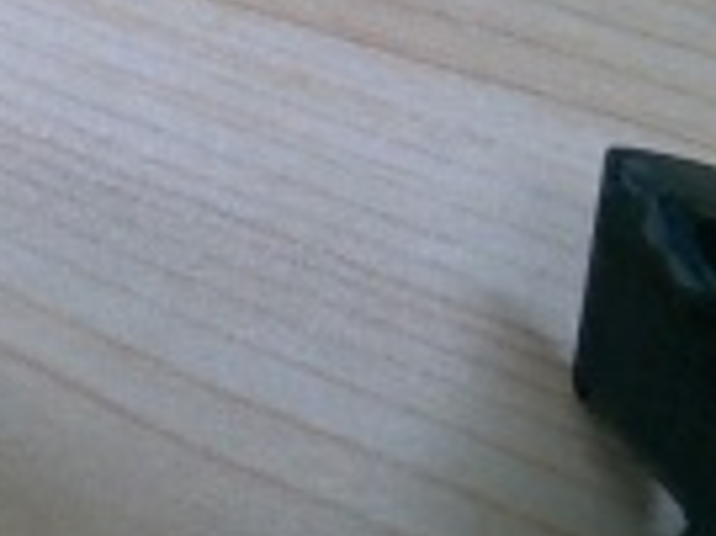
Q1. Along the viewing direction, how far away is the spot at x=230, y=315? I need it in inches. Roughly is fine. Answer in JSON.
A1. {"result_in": 4}

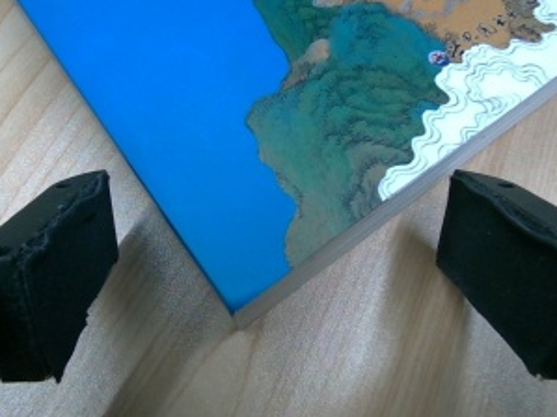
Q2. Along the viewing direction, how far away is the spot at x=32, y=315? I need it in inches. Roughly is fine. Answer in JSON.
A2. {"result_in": 2}

